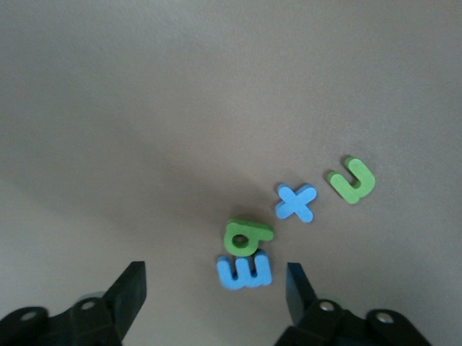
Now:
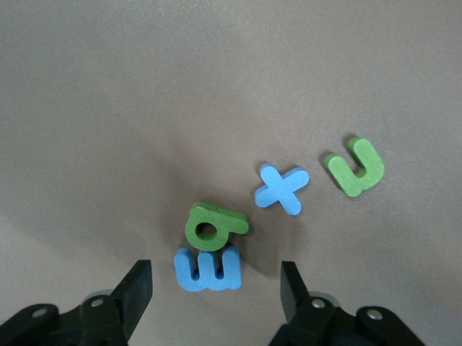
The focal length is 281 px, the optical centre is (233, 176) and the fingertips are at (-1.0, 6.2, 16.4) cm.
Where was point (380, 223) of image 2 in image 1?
[378, 222]
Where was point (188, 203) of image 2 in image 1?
[224, 220]
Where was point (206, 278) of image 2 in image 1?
[243, 278]
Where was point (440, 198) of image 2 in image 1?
[424, 198]
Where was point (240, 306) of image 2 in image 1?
[272, 299]
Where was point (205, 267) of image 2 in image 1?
[242, 270]
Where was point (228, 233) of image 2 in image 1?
[258, 241]
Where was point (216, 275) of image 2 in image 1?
[251, 275]
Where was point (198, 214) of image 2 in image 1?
[233, 228]
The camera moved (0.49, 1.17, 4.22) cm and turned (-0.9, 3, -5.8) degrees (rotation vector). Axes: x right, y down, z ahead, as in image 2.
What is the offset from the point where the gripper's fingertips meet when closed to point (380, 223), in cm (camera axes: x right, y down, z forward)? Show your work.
Match in image 1: (378, 222)
Lens distortion: small
With the camera's turn undone = (378, 222) rotated by (0.9, -3, 5.8) degrees = (355, 230)
Disparity in x = 355 − 380 = -25 px
Pixels from centre = 355 − 233 = 122 px
Depth = (focal length × move right − pixels from centre × move ahead) / disparity = (281 × 0.49 − 122 × 4.22) / (-25) = (137.69 − 514.84) / (-25) = -377.15 / (-25) = 15.1 cm
Right of the camera = (x − centre x) × depth / focal length = (380 − 233) × 15.1 / 281 = 7.9 cm
Down from the camera = (y − centre y) × depth / focal length = (223 − 176) × 15.1 / 281 = 2.5 cm
From the fingertips = (right, down, depth) − fingertips = (7.9, 2.5, 15.1) − (-1.0, 6.2, 16.4) = (8.9, -3.7, -1.3) cm
Between the fingers? no
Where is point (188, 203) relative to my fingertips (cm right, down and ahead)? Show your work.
Match in image 1: (224, 220)
Lens distortion: small
With the camera's turn undone = (224, 220) rotated by (0.9, -3, 5.8) degrees = (205, 214)
Disparity in x = 205 − 188 = 17 px
Pixels from centre = 205 − 233 = -28 px
Depth = (focal length × move right − pixels from centre × move ahead) / disparity = (281 × 0.49 − (-28) × 4.22) / 17 = (137.69 − (-118.16)) / 17 = 255.85 / 17 = 15.0 cm
Right of the camera = (x − centre x) × depth / focal length = (188 − 233) × 15.0 / 281 = -2.4 cm
Down from the camera = (y − centre y) × depth / focal length = (203 − 176) × 15.0 / 281 = 1.4 cm
From the fingertips = (right, down, depth) − fingertips = (-2.4, 1.4, 15.0) − (-1.0, 6.2, 16.4) = (-1.4, -4.8, -1.4) cm
Between the fingers? no
